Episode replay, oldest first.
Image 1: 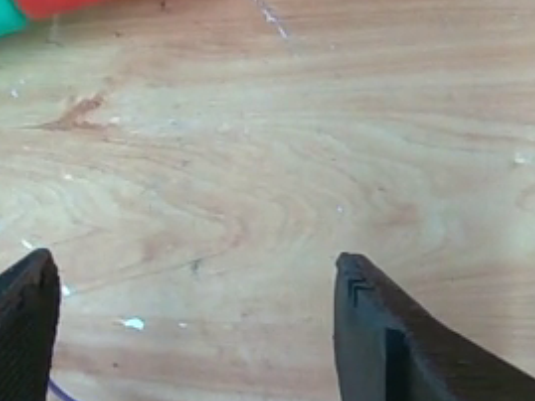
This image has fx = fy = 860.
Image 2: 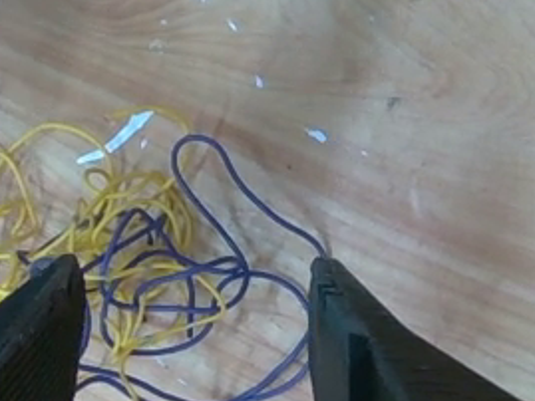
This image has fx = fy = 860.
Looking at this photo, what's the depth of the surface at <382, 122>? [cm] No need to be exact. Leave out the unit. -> 26
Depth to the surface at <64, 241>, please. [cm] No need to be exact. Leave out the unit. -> 30
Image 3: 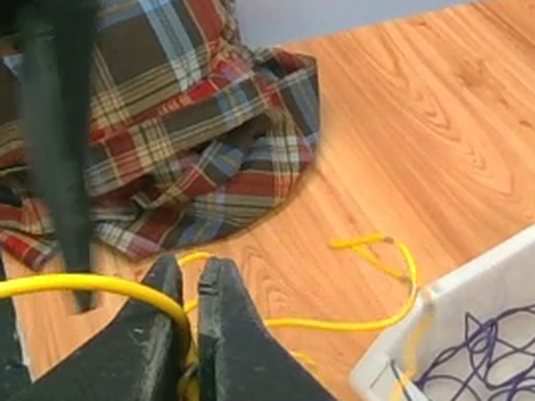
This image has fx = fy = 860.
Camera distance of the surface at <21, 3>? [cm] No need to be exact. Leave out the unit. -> 21
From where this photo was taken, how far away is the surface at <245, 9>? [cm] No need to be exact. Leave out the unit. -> 80
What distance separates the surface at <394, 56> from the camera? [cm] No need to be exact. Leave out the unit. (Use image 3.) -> 79
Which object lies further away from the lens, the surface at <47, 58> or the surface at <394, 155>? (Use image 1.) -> surface at <47, 58>
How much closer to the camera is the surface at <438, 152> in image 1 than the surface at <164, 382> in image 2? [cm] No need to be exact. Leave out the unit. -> 5
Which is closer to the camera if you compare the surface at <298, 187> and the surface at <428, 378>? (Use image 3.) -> surface at <428, 378>
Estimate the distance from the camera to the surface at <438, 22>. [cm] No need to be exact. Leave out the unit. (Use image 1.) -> 25
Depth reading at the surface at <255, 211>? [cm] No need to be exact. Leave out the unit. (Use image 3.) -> 63
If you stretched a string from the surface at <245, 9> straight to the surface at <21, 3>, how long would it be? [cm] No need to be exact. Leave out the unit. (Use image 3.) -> 61
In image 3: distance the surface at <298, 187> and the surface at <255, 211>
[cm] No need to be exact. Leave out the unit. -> 5
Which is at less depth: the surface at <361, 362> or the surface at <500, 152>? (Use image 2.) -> surface at <361, 362>
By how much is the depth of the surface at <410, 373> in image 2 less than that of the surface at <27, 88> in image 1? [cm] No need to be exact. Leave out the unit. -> 19
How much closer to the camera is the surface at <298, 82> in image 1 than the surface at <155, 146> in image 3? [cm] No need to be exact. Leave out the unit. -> 34
